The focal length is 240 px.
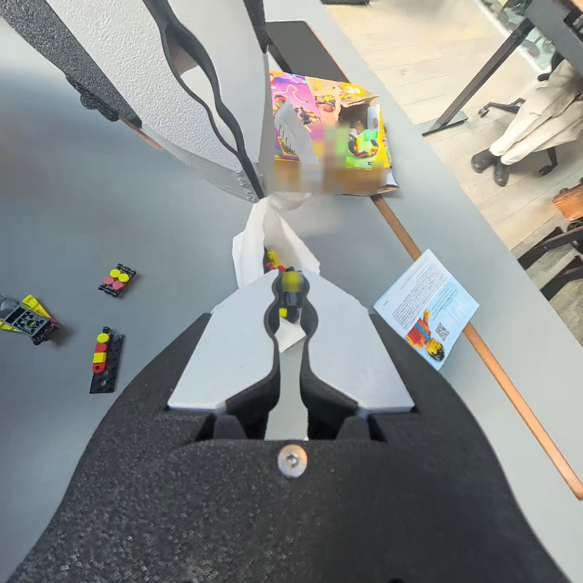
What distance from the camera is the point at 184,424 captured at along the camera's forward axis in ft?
0.194

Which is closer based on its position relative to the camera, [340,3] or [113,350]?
[113,350]

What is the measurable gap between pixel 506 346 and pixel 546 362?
2.70 inches

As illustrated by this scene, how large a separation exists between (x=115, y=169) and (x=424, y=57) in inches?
104.15

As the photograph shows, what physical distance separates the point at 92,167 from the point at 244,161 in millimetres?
244

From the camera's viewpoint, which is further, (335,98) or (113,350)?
(335,98)

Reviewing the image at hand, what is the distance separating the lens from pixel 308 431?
0.769ft

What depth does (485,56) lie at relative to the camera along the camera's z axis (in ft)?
7.121

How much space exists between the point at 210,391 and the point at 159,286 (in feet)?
0.674

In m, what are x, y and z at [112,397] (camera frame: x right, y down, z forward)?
(-0.149, 0.089, 0.204)

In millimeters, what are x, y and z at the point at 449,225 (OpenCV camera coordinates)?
(238, -99, 368)

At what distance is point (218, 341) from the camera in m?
0.082

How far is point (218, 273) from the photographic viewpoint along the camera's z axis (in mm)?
257

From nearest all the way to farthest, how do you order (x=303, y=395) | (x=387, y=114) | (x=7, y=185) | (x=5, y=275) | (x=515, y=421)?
(x=303, y=395) → (x=5, y=275) → (x=7, y=185) → (x=515, y=421) → (x=387, y=114)

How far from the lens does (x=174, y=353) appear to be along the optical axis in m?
0.077

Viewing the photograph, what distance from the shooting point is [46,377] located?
197mm

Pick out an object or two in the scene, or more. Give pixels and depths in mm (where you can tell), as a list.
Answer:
- black plate [110, 370]: 206 mm
- small studded assembly [117, 281]: 222 mm
- black-and-yellow vehicle [26, 317]: 191 mm
- small yellow brick [291, 280]

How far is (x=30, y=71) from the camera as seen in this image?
0.269 meters
